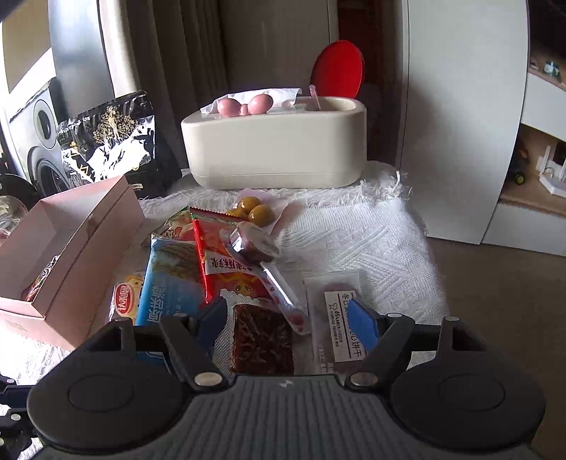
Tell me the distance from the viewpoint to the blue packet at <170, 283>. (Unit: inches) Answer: The depth of the blue packet at <170, 283> is 6.3 in.
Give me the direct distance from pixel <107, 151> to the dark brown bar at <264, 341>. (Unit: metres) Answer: Measured point to point, pixel <107, 151> and the dark brown bar at <264, 341> are 0.374 m apart.
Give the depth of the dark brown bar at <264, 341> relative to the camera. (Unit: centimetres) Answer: Looking through the camera, the dark brown bar at <264, 341> is about 15.3 cm away.
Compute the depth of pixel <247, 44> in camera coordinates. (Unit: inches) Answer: Along the camera's viewing axis, pixel <247, 44> is 22.4 in out.
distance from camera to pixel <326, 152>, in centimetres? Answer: The distance from the camera to pixel <326, 152> is 28.7 cm.
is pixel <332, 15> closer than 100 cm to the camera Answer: yes
